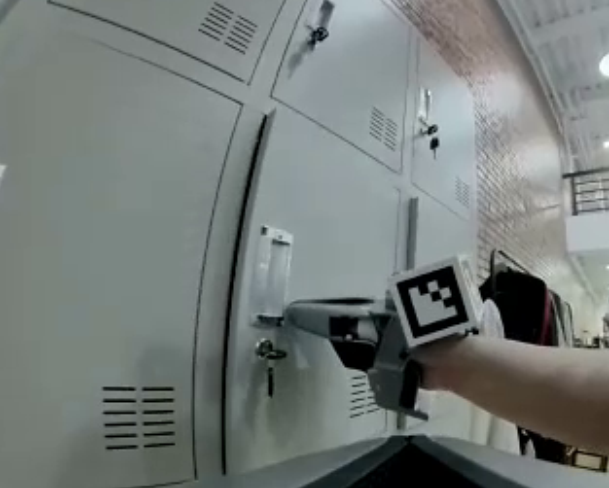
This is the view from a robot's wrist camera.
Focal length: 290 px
Do you think the door at (323, 236) or point (172, 109) is closer to the camera?
Point (172, 109), I think.
What's the 3D distance the door at (323, 236) to point (211, 467)?
That's roughly 306 millimeters.
Which is the more distant of point (452, 222) and point (263, 317)?
Point (452, 222) is the more distant one.
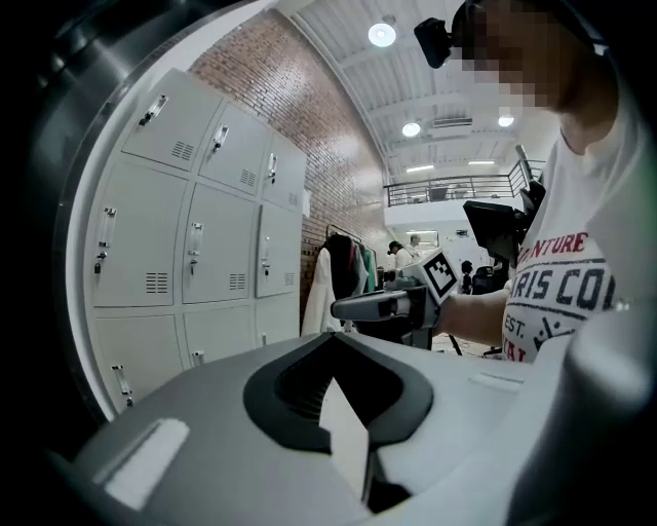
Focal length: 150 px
Do you think point (315, 232) or the lockers at (205, 248) is closer to the camera?
The lockers at (205, 248), I think.
What's the 3D distance the lockers at (205, 248) to point (278, 229)?
That's roughly 361 millimeters.
Which is the more distant of point (370, 166) and point (262, 321)?
Point (370, 166) is the more distant one.
